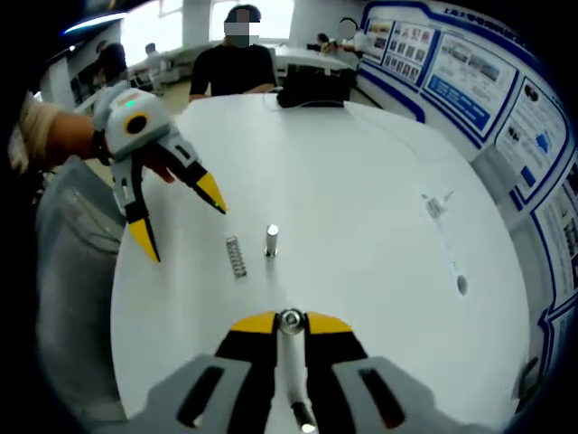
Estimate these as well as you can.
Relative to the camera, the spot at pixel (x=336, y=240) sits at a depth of 26.3 cm.
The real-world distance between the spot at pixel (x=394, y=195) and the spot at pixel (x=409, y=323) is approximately 23.7 cm.
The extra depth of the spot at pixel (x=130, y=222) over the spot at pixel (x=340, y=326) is 6.3 cm.
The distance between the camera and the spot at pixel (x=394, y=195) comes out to 33.4 cm.
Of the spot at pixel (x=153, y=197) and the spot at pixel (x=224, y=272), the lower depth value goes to the spot at pixel (x=224, y=272).
